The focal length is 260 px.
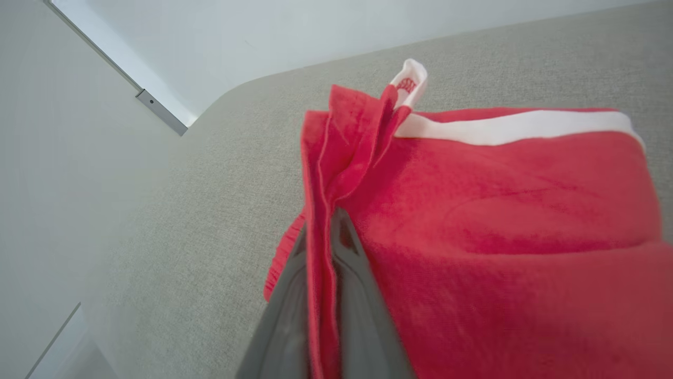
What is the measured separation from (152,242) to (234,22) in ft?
1.71

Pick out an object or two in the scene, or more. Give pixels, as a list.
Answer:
- cloth (499,200)

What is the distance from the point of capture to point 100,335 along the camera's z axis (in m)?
0.28

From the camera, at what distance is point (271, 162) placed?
28.0 cm

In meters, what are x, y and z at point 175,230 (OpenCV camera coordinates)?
(-0.195, 0.025, 0.307)

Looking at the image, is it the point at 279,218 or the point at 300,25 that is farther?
the point at 300,25

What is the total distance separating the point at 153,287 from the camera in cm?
27.3

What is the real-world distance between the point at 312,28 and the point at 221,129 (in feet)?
0.93

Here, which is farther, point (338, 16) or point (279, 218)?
point (338, 16)

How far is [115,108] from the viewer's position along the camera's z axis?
86.3cm

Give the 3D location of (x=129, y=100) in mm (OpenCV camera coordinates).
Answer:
(-755, -395, 909)

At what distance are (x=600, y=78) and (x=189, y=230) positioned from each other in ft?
1.25

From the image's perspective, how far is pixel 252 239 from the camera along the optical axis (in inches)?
8.87

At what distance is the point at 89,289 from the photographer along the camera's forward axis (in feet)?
1.15

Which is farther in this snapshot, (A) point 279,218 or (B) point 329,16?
(B) point 329,16

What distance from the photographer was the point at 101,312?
1.001 feet

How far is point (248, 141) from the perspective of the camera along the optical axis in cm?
33.9

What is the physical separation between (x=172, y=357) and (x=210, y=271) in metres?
0.07
